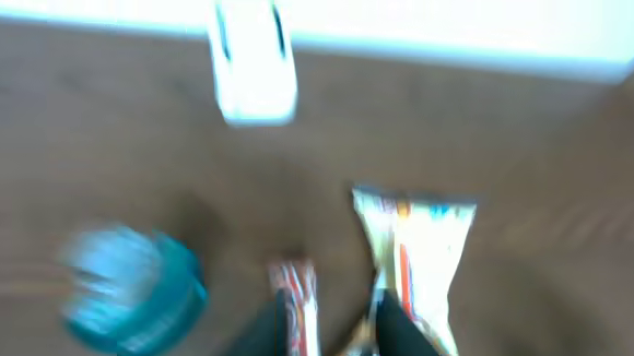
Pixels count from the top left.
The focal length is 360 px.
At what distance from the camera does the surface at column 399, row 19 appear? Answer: 528 mm
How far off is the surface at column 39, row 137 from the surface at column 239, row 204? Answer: 212 mm
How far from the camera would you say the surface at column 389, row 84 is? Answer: 532 mm
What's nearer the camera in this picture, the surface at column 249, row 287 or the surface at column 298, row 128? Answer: the surface at column 249, row 287
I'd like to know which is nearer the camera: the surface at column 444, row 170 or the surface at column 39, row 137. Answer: the surface at column 39, row 137
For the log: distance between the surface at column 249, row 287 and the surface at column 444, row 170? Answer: 291 mm
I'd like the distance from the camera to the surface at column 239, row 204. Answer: 379 mm
